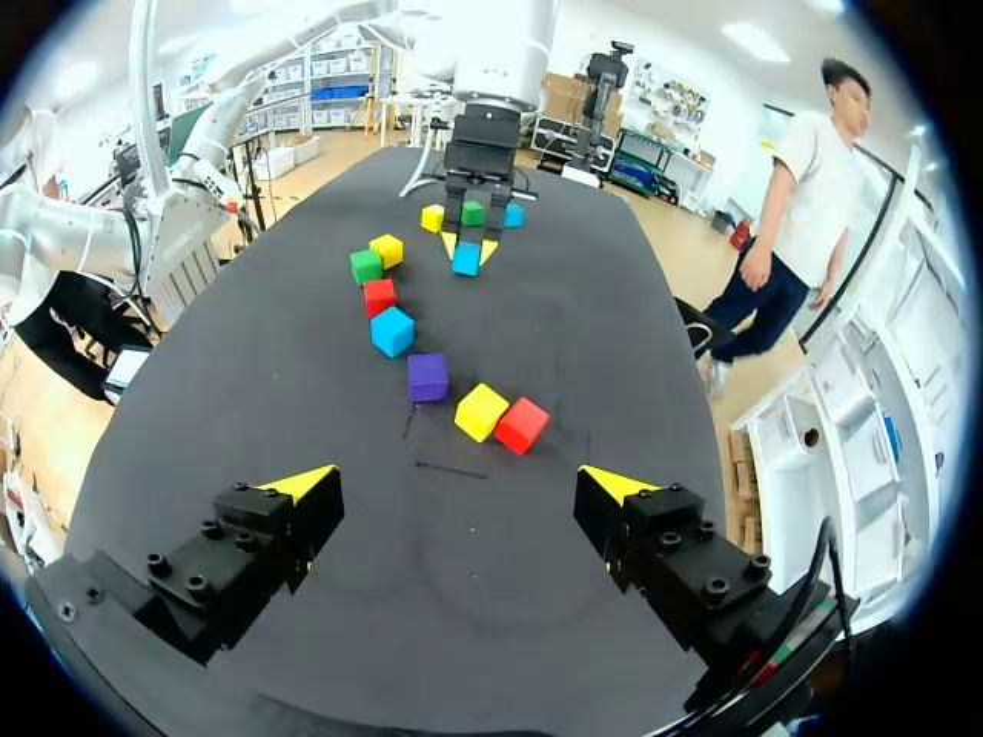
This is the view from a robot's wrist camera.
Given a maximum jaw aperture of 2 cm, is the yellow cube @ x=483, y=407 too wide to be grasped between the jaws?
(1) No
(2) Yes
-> 2
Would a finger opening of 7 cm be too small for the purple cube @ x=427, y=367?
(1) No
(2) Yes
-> 1
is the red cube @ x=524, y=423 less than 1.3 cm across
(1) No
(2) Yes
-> 1
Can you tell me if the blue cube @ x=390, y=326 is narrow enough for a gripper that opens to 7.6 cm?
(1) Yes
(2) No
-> 1
